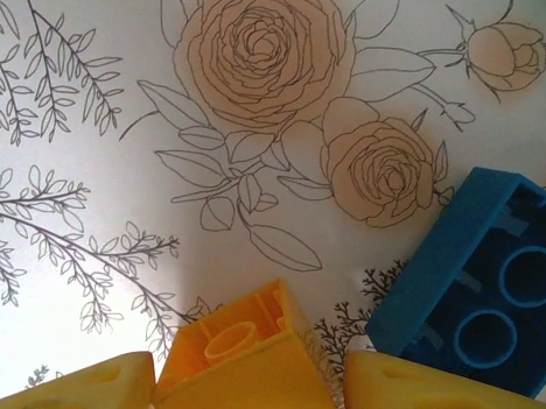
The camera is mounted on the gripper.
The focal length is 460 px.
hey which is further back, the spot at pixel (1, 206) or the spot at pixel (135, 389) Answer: the spot at pixel (1, 206)
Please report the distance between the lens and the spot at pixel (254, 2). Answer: approximately 10.6 cm
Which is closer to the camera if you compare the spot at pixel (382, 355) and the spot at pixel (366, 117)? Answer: the spot at pixel (382, 355)
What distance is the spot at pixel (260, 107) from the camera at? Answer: approximately 11.0 cm
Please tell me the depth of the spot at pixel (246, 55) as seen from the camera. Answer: approximately 10.8 cm
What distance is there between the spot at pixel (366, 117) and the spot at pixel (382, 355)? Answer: approximately 5.6 cm
